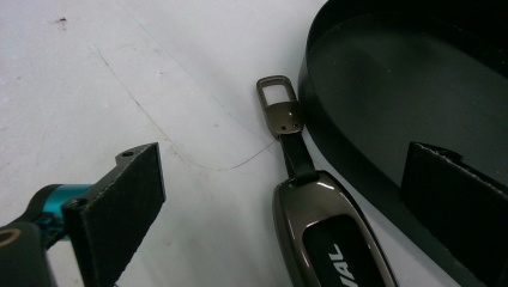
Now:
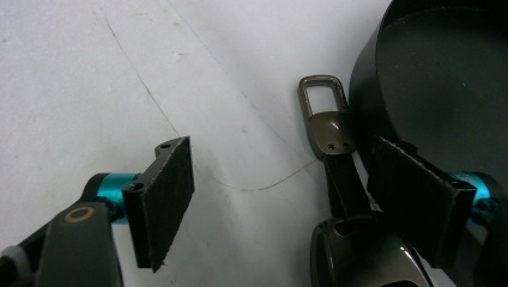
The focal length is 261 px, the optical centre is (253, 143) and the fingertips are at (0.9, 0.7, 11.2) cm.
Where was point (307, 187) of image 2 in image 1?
[269, 162]
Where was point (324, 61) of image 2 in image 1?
[277, 65]
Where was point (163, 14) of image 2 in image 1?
[144, 44]
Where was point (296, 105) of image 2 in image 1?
[256, 101]
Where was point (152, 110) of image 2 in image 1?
[142, 118]
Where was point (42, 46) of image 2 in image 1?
[50, 78]
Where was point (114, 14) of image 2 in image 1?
[105, 48]
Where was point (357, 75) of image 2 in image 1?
[301, 73]
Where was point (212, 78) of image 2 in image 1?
[188, 88]
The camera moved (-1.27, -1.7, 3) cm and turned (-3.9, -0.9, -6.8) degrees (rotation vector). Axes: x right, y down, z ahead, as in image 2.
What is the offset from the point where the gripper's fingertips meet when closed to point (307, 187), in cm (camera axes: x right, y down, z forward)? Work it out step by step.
Match in image 1: (269, 162)
Lens distortion: small
Corrected for the turn = (269, 162) rotated by (3.9, 0.9, 6.8) degrees = (272, 146)
Shift in y = 146 - 187 = -41 px
Pixels from centre = 146 - 143 = 3 px
Depth = (focal length * move down - pixels from centre * move ahead) / shift = (261 * (-1.7) - 3 * 3) / (-41) = (-443.7 - 9) / (-41) = -452.7 / (-41) = 11.0 cm
Right of the camera = (x - centre x) * depth / focal length = (307 - 253) * 11.0 / 261 = 2.3 cm
Down from the camera = (y - centre y) * depth / focal length = (187 - 143) * 11.0 / 261 = 1.9 cm
Offset = (right, down, depth) - fingertips = (2.3, 1.9, 11.0) - (0.9, 0.7, 11.2) = (1.4, 1.2, -0.2) cm
Is that point where the fingertips would close? maybe
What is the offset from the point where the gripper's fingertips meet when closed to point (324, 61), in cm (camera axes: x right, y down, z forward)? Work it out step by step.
Match in image 1: (277, 65)
Lens distortion: small
Corrected for the turn = (277, 65) rotated by (3.9, 0.9, 6.8) degrees = (292, 49)
Shift in x = 292 - 324 = -32 px
Pixels from centre = 292 - 253 = 39 px
Depth = (focal length * move right - pixels from centre * move ahead) / shift = (261 * (-1.27) - 39 * 3) / (-32) = (-331.47 - 117) / (-32) = -448.47 / (-32) = 14.0 cm
Right of the camera = (x - centre x) * depth / focal length = (324 - 253) * 14.0 / 261 = 3.8 cm
Down from the camera = (y - centre y) * depth / focal length = (61 - 143) * 14.0 / 261 = -4.4 cm
Offset = (right, down, depth) - fingertips = (3.8, -4.4, 14.0) - (0.9, 0.7, 11.2) = (2.9, -5.1, 2.8) cm
Is that point where the fingertips would close? no
